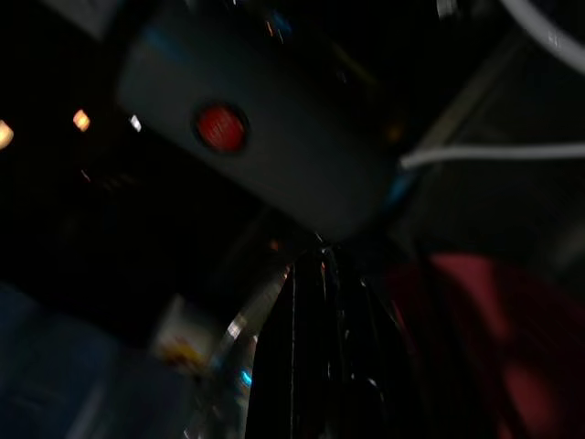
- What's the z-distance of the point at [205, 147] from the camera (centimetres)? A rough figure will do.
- about 30 centimetres
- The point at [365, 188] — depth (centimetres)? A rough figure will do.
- about 33 centimetres
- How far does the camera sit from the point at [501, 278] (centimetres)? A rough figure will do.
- about 17 centimetres
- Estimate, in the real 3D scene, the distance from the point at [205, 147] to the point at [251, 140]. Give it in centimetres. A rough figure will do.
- about 4 centimetres
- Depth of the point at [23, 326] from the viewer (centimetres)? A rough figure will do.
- about 39 centimetres
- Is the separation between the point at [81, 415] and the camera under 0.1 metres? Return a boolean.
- false
